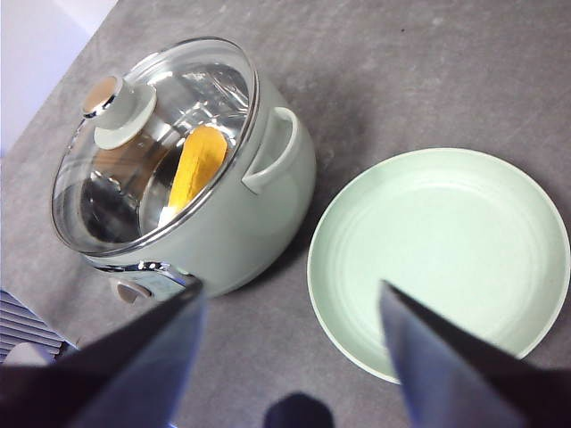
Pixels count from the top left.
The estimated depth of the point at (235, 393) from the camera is thirty-seven centimetres.
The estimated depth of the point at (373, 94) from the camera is forty-six centimetres.
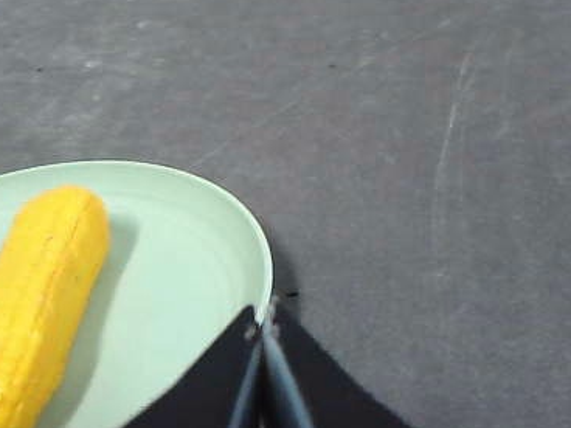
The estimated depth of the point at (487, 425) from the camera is twenty-six centimetres.
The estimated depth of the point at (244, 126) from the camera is forty-four centimetres.
